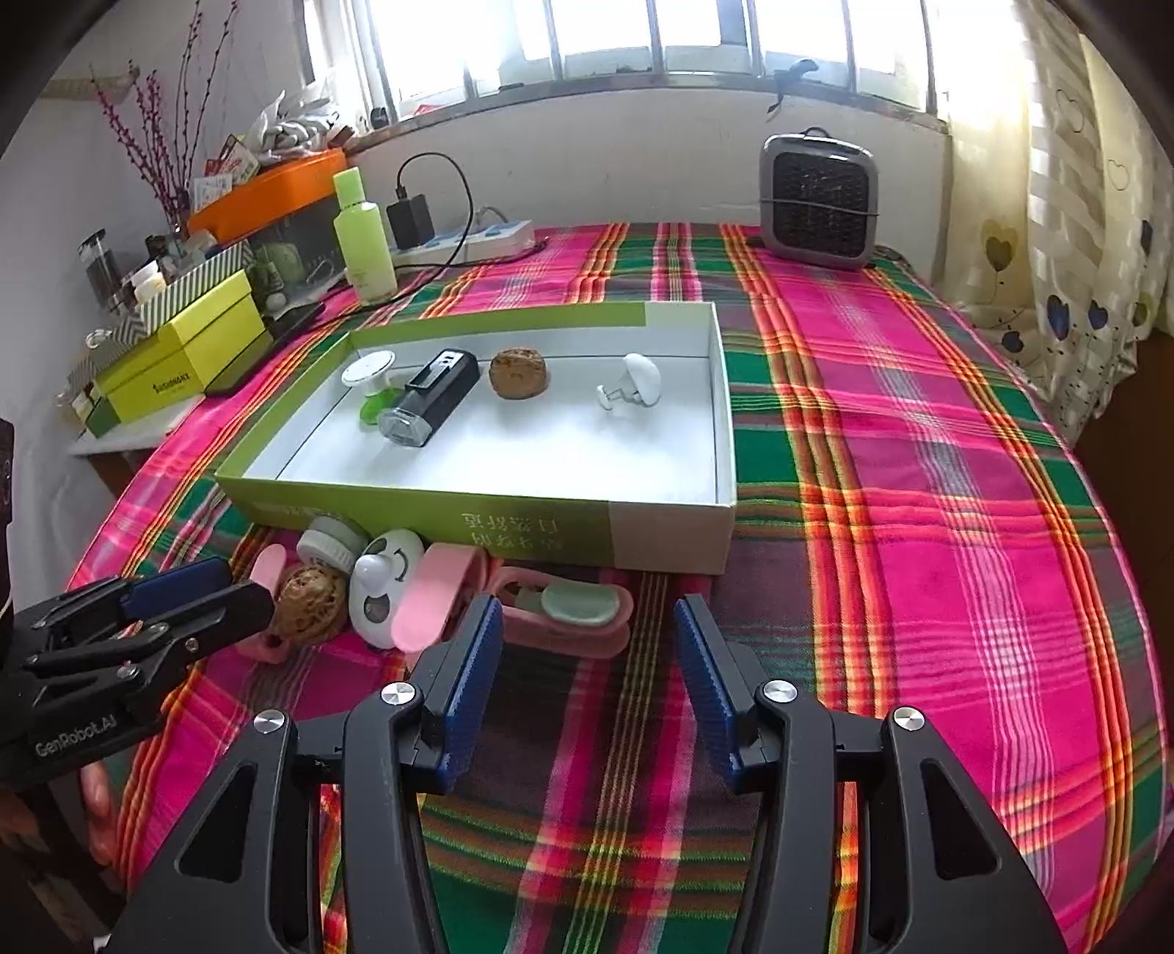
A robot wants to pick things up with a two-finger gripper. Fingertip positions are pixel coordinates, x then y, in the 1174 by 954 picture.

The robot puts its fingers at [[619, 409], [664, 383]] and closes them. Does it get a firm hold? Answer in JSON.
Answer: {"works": true}

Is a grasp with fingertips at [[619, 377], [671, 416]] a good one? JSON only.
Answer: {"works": false, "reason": "blocked"}

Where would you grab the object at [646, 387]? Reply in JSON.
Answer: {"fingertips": [[617, 411], [665, 382]]}

